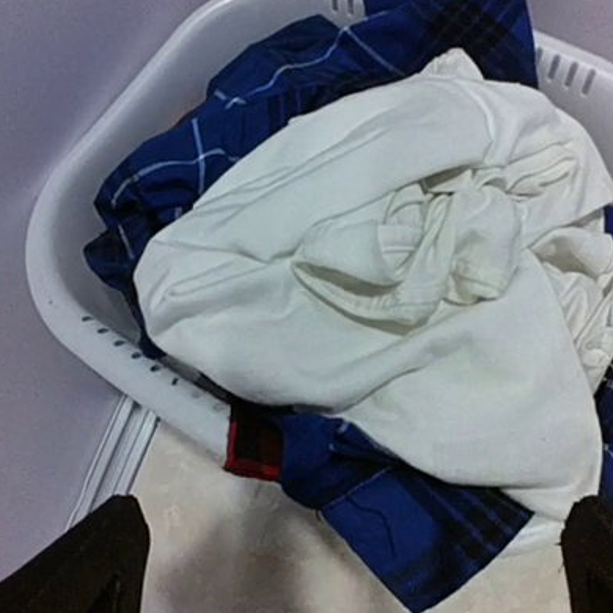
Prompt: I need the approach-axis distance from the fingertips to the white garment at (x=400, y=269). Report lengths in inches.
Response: Around 4.8 inches to go.

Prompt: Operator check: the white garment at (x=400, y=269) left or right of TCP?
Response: Right.

